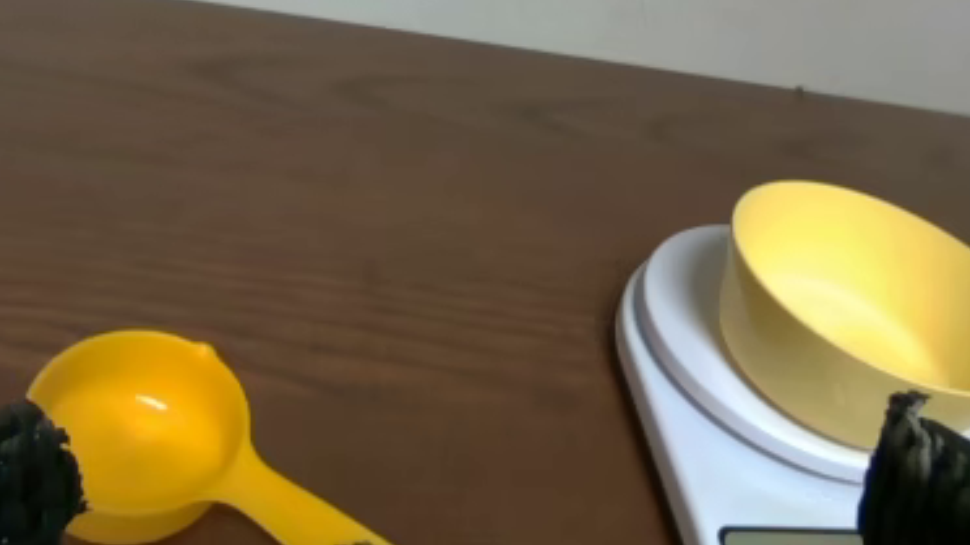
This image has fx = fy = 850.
The planar move that aligns the end effector with the scale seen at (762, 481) is 101 mm right and 157 mm down.
The forward offset of the scale from the gripper's fingertips along the gripper's axis is 146 mm.
The distance separating the bowl seen at (872, 311) from the fingertips is 312 mm.
